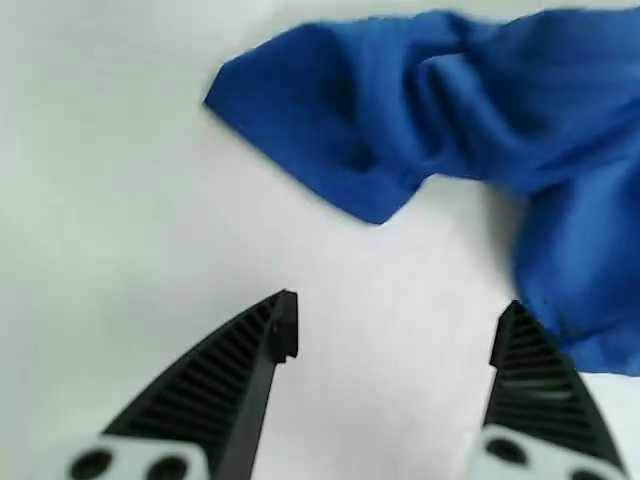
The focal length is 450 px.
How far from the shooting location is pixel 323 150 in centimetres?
22.8

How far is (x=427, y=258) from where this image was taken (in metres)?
0.229

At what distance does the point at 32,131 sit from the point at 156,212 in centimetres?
8.1

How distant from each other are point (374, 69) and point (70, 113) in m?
0.160

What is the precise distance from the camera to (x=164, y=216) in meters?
0.241

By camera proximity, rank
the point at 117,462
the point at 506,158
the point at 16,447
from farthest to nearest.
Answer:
1. the point at 16,447
2. the point at 506,158
3. the point at 117,462

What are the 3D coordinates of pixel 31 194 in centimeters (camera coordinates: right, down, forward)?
(-15.9, -2.5, 25.0)

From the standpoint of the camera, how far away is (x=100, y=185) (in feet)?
0.802

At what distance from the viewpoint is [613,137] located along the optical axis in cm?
20.2

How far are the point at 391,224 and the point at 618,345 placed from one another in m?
0.126

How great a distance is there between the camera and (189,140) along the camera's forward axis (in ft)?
0.768

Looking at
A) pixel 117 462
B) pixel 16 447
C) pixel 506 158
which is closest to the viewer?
pixel 117 462

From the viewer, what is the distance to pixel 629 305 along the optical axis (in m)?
0.221

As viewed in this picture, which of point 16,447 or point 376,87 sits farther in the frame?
point 16,447

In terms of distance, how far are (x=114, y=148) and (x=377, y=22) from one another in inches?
5.84

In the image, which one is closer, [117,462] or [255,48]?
[117,462]

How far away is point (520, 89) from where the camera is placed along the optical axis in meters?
0.201

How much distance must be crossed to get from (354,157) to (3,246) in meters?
0.205

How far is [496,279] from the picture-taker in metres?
0.226

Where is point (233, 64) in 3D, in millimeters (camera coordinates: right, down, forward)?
(-43, -87, 224)

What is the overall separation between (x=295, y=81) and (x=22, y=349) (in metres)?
0.221

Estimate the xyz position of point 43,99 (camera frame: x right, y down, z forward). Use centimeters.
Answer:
(-14.7, -7.5, 24.0)

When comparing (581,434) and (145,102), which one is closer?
(581,434)
